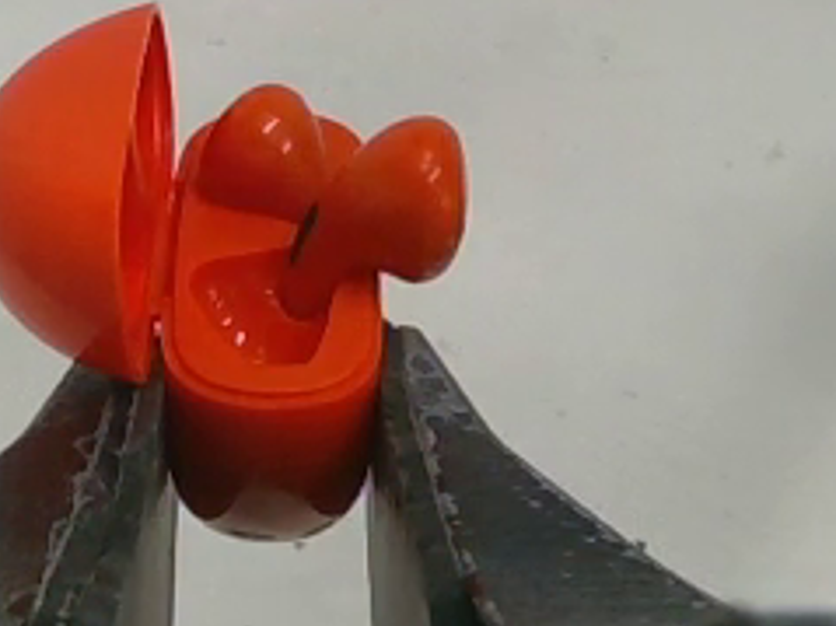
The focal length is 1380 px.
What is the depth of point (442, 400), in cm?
11.8
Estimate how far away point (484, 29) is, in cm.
67.4
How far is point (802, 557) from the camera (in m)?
0.458
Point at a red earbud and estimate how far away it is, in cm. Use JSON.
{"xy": [390, 211], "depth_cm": 12.8}
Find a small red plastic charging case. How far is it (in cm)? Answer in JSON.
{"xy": [110, 250], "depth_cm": 11.6}
